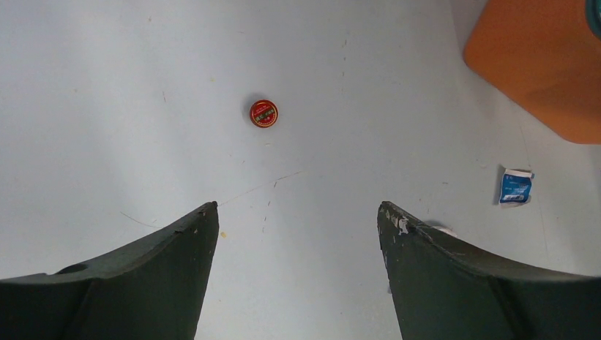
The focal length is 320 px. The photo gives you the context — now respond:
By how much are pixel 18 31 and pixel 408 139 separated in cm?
36.0

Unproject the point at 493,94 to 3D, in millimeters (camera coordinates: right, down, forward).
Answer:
(222, -87, 360)

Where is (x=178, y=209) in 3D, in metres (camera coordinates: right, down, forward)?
(-0.112, 0.036, 0.288)

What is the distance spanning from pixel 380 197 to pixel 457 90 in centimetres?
14.8

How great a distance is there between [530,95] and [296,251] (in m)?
0.301

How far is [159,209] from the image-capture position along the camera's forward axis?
284 millimetres

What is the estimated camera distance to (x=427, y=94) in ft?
1.115

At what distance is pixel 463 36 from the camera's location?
1.132ft

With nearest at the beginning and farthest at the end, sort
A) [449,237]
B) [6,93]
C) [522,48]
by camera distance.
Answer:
[449,237] < [6,93] < [522,48]

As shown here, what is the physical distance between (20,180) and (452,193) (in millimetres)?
417

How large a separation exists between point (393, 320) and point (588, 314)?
34.8 cm

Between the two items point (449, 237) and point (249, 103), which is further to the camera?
point (249, 103)

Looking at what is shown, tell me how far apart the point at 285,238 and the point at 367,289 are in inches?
4.41

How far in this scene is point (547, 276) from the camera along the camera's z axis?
6.3 cm

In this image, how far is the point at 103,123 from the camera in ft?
0.877

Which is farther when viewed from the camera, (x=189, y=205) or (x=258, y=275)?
(x=258, y=275)

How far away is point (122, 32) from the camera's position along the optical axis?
265 millimetres

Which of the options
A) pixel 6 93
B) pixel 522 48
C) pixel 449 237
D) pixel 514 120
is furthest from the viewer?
pixel 514 120

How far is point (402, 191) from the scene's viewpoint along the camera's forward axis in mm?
342

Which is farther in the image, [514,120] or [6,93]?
[514,120]

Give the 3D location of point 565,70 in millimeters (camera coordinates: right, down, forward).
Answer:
(233, -87, 274)

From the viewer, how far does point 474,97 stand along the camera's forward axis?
0.355m

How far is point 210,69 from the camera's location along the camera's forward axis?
0.285 metres
